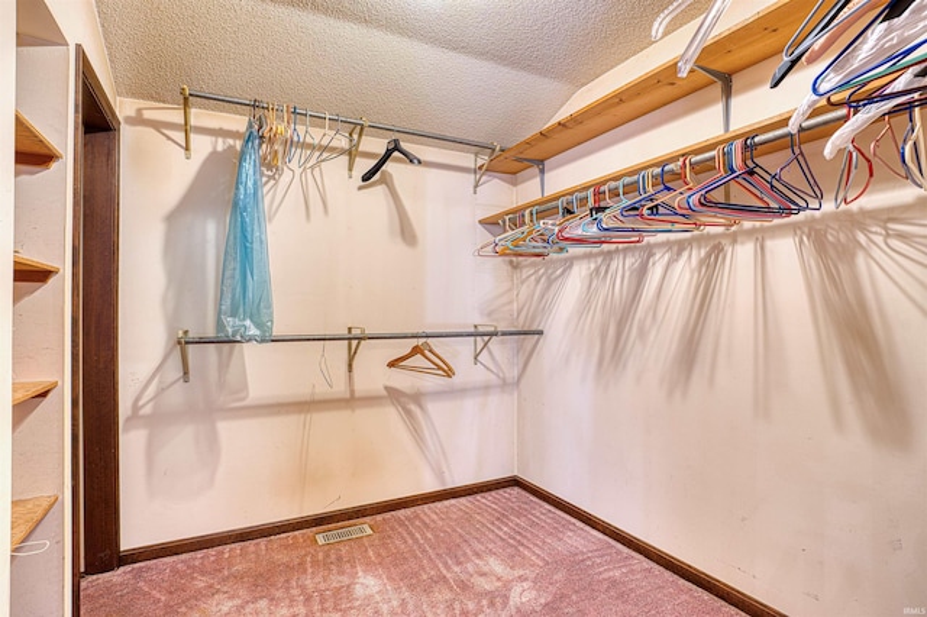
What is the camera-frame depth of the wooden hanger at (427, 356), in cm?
277.7
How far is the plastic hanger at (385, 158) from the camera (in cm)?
244.1
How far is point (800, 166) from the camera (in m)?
1.563
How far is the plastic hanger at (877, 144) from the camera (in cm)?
137.7
